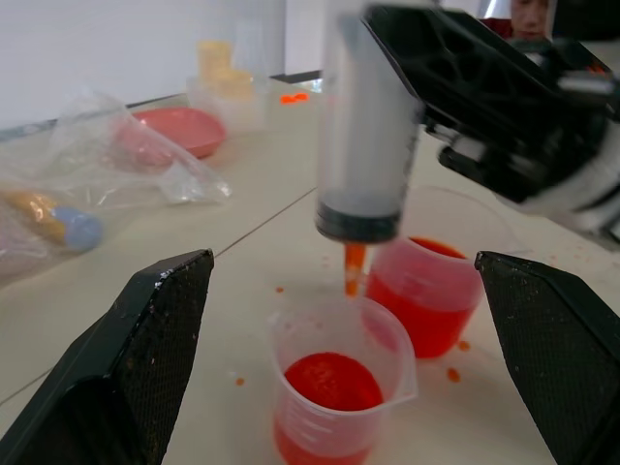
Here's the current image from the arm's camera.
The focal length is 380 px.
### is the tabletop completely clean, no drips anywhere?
No, there are orange-red drops on it.

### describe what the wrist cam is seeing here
A black gripper holds a large syringe over a light tabletop with two clear plastic beakers of red liquid, with a plastic bag and a pinkish-red dish in the background.

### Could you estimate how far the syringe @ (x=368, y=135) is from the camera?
The z-distance from the camera to the syringe @ (x=368, y=135) is 13.8 centimetres.

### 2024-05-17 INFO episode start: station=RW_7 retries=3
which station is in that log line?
RW_7

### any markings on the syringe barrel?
Yes, there are dark graduation marks along its side.

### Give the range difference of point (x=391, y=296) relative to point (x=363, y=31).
With point (x=363, y=31) set to zero depth, point (x=391, y=296) sits at 16.4 centimetres.

